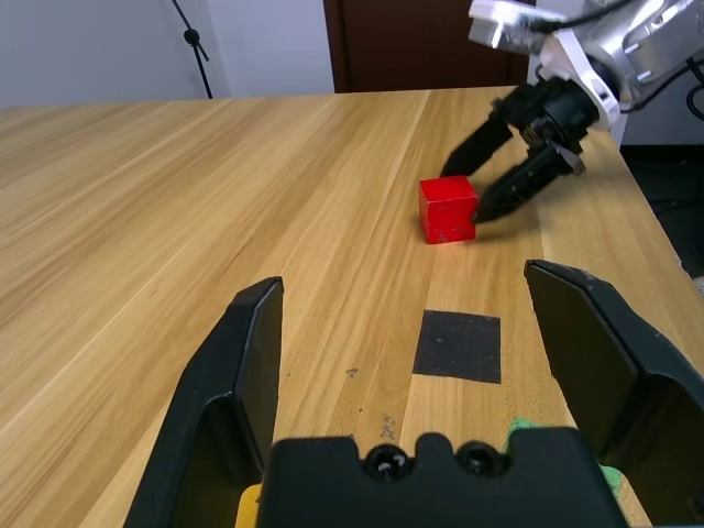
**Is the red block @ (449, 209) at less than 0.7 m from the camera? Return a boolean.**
true

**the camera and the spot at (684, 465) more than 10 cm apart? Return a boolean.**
false

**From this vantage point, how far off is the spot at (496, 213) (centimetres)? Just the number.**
33.6

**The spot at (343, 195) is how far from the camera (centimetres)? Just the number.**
44.1

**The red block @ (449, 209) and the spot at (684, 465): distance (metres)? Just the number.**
0.283

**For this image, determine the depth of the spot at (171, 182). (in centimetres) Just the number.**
51.2

